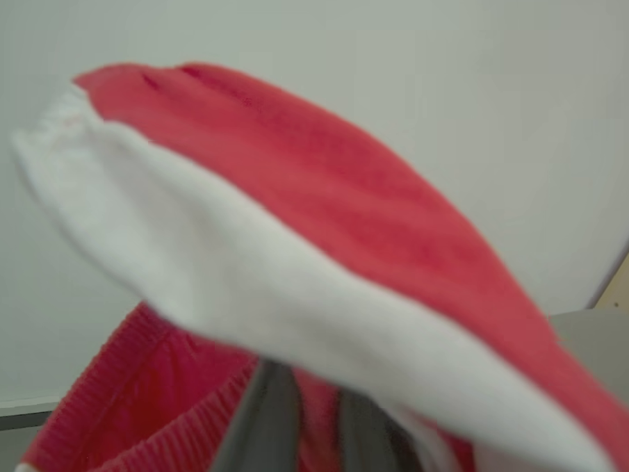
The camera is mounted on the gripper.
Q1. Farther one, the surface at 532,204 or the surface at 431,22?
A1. the surface at 532,204

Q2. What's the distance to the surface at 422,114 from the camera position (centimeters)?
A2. 54.3 cm

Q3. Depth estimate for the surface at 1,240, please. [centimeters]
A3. 46.3 cm

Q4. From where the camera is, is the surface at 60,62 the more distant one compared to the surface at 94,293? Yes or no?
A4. no

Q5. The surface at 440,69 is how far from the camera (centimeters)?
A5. 52.1 cm

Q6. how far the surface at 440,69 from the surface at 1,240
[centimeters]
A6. 67.5 cm

